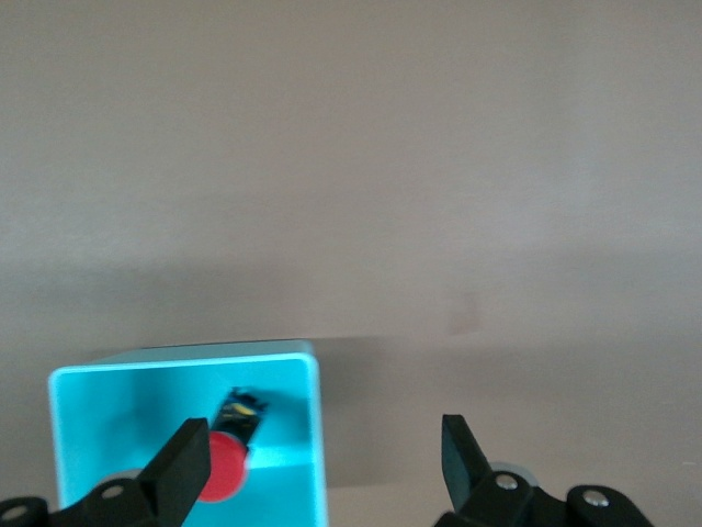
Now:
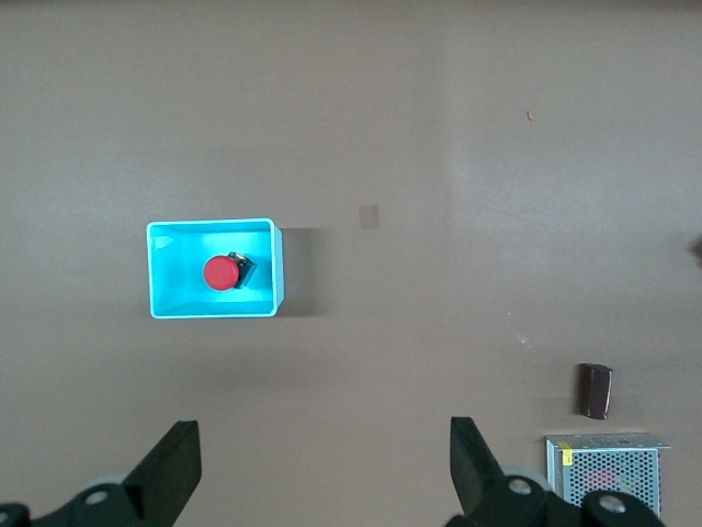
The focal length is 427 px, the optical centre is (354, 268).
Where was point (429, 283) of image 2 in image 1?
[562, 417]
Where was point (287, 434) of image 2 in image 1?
out of view
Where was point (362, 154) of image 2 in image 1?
[449, 204]
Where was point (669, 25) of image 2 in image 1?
out of view
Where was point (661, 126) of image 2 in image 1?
out of view
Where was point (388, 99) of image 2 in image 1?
[491, 109]
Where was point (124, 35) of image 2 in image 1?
out of view
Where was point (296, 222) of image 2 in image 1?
[337, 326]
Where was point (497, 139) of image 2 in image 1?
[668, 177]
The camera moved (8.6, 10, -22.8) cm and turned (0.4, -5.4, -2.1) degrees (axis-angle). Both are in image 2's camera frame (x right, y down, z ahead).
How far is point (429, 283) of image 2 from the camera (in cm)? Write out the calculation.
Match in image 1: (562, 417)
Lens distortion: small
Without the rotation = (562, 417) rotated by (-0.4, 5.4, 2.1) degrees = (609, 437)
Shift in x = 609 - 429 = 180 px
Pixels from centre = 609 - 354 = 255 px
Depth = (focal length * move right - pixels from centre * move ahead) / shift = (427 * 8.6 - 255 * (-22.8)) / 180 = (3672.2 - (-5814)) / 180 = 9486.2 / 180 = 52.7 cm
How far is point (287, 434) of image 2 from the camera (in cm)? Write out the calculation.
Match in image 1: out of view, so can't triangulate
Depth by eye ≈ 54.0 cm
